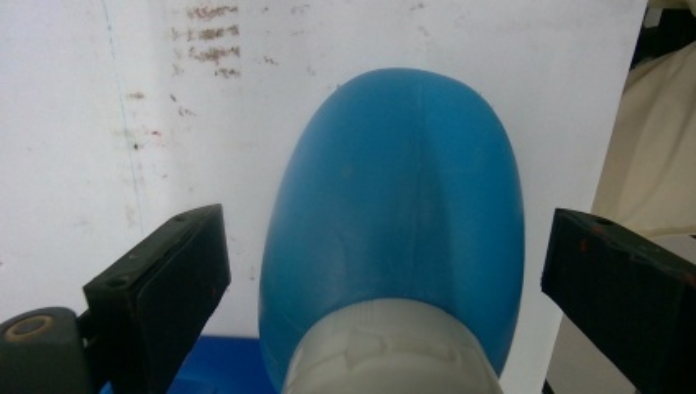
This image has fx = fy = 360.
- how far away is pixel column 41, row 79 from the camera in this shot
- 0.217 metres
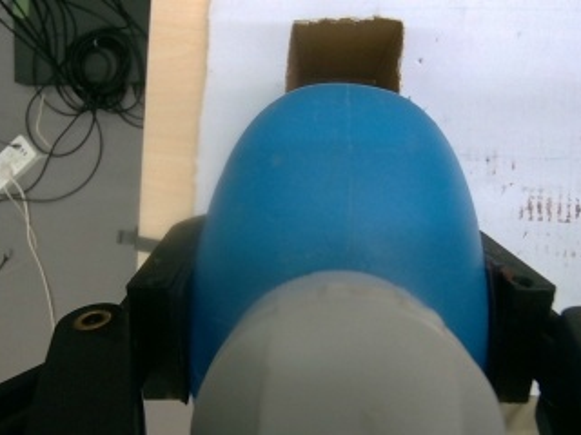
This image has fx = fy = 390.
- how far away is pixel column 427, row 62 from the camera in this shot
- 0.500 metres
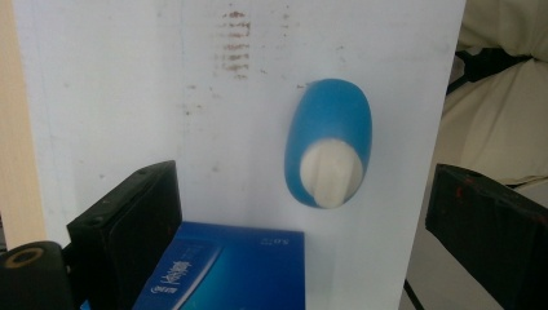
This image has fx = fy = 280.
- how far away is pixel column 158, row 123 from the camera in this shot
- 0.347 metres
